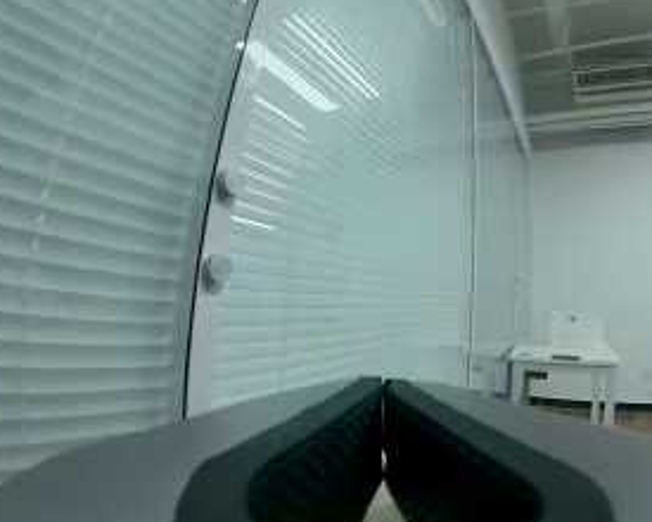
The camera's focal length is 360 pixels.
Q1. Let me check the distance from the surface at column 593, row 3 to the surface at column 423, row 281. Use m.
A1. 2.947 m.

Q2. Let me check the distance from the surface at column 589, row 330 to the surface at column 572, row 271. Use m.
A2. 1.229 m.

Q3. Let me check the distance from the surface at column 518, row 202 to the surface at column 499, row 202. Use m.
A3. 0.787 m.

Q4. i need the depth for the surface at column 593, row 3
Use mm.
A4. 1905 mm.

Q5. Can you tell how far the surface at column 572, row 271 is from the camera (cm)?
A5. 288.8 cm.

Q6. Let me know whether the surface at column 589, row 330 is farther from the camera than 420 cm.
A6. No.

